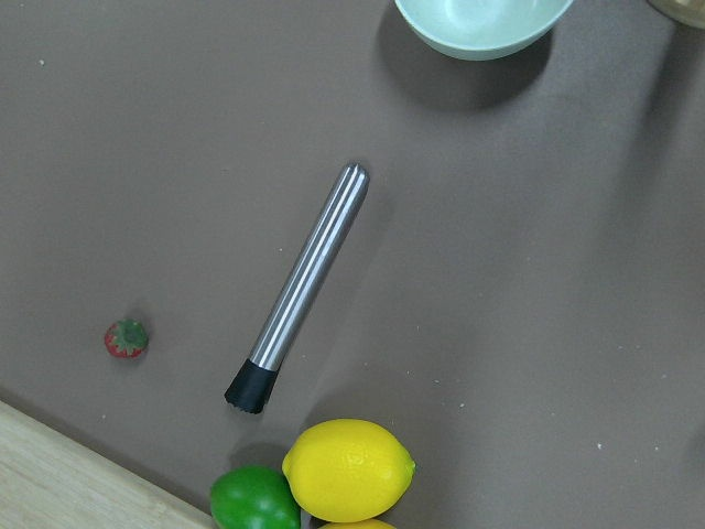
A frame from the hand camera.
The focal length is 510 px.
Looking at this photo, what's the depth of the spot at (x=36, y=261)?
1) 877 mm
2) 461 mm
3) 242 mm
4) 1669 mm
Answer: 2
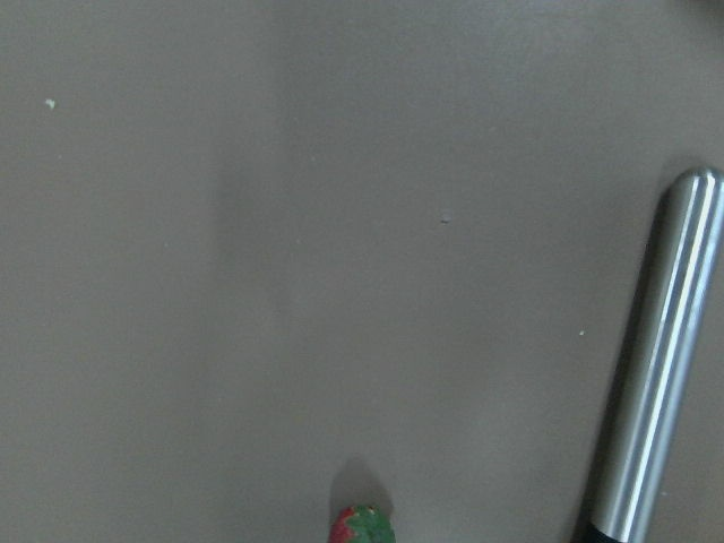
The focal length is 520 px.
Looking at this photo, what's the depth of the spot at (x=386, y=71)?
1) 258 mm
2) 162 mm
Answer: 1
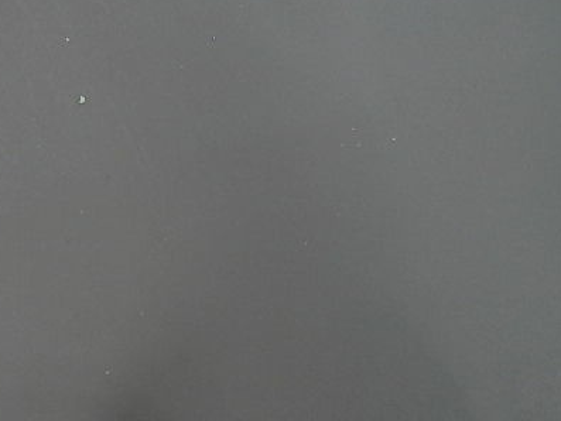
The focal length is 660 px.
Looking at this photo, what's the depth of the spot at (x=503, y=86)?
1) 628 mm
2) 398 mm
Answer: 2
